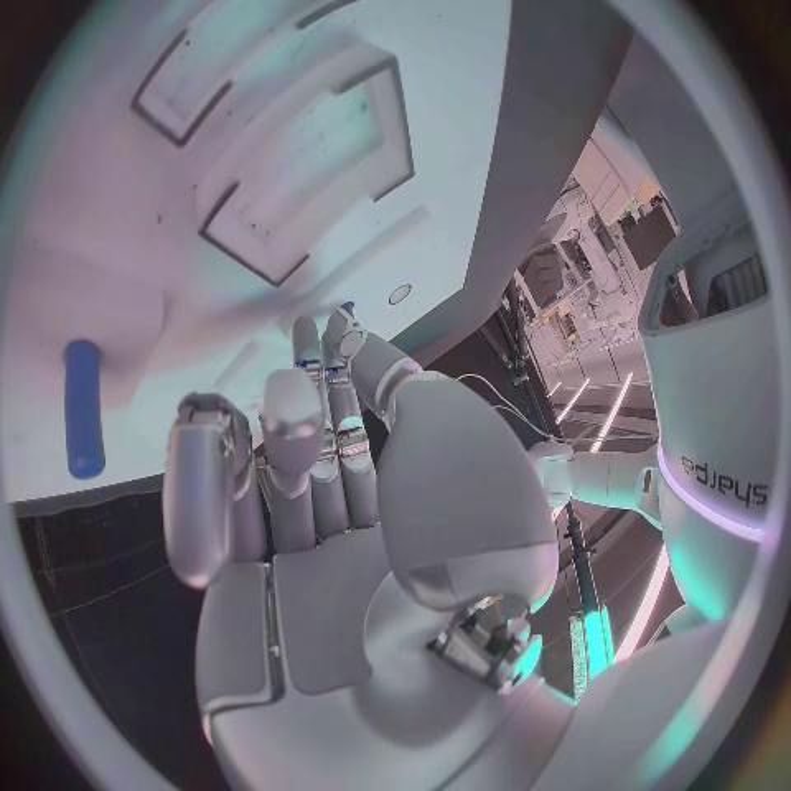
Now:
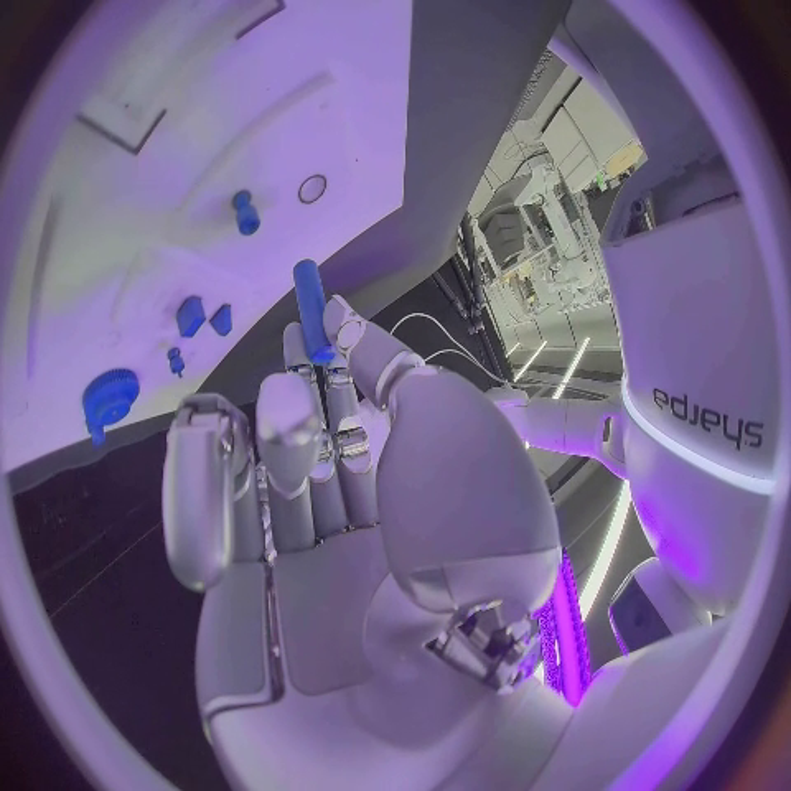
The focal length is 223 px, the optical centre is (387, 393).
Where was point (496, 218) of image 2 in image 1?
[535, 259]
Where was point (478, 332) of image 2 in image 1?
[523, 382]
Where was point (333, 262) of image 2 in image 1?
[402, 336]
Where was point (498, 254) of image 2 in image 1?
[538, 295]
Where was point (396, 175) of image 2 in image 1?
[462, 267]
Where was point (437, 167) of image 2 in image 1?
[495, 252]
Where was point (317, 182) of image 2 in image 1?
[404, 289]
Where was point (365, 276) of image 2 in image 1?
[423, 341]
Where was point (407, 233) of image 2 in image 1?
[464, 304]
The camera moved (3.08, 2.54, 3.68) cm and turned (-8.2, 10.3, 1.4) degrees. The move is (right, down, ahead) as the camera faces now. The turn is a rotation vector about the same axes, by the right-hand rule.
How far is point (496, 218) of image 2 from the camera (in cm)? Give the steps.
Match in image 1: (535, 259)
Lens distortion: too large to triangulate
Depth ≈ 157.7 cm
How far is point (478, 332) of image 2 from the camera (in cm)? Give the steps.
Match in image 1: (523, 382)
Lens distortion: too large to triangulate
Depth ≈ 71.3 cm
